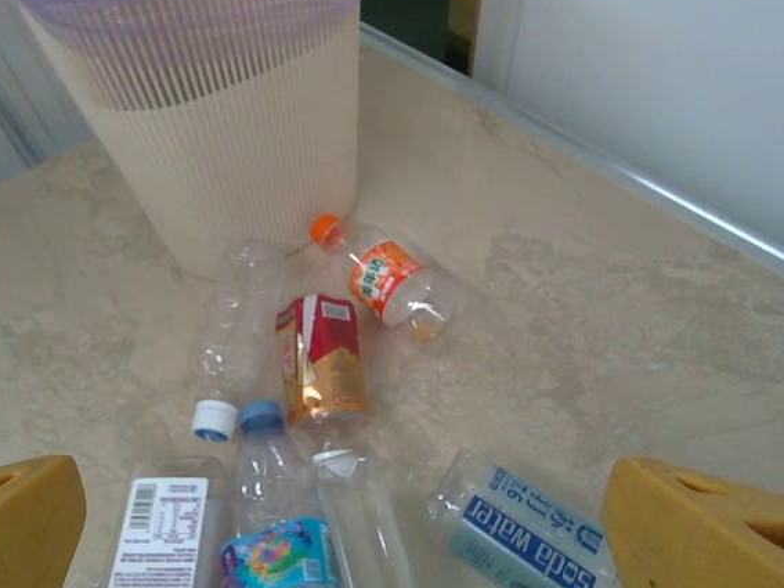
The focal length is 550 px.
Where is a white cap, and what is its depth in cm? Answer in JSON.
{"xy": [213, 424], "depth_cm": 38.6}
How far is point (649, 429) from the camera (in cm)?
39.8
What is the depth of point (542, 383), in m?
0.43
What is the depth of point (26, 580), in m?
0.08
